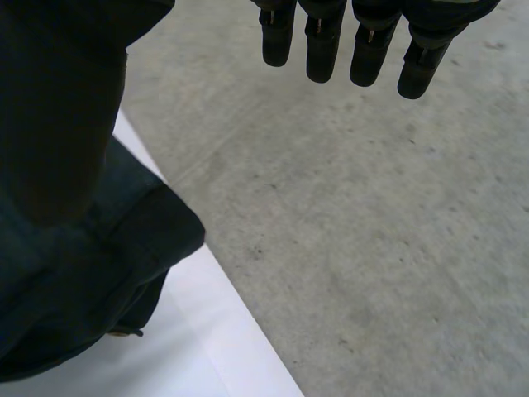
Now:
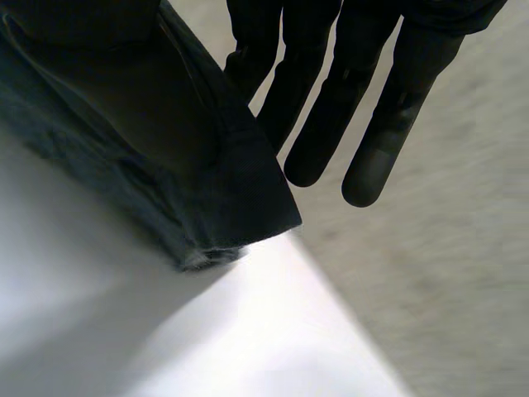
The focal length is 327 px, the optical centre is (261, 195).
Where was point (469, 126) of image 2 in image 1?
[413, 127]
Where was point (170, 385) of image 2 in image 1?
out of view
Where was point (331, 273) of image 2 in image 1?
[254, 299]
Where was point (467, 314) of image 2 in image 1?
[411, 353]
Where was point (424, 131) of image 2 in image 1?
[364, 133]
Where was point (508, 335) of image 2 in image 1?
[457, 379]
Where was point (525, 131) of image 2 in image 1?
[471, 136]
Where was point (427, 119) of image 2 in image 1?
[368, 119]
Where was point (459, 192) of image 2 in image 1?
[402, 203]
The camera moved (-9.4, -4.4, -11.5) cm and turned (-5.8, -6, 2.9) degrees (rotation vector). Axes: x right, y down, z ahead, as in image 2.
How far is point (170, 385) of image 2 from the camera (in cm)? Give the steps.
Same point in image 1: out of view, so can't triangulate
Estimated depth ≈ 28.1 cm
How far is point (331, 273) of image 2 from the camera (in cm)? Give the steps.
Same point in image 1: (254, 299)
Lens distortion: small
With the camera's turn undone = (254, 299) rotated by (5.8, 6, -2.9) degrees = (292, 263)
Disparity in x = 292 − 331 = -39 px
Pixels from centre = 292 − 261 = 31 px
Depth = (focal length × move right − pixels from centre × move ahead) ÷ disparity = (327 × (-9.4) − 31 × (-11.5)) ÷ (-39) = (-3073.8 − (-356.5)) ÷ (-39) = -2717.3 ÷ (-39) = 69.7 cm
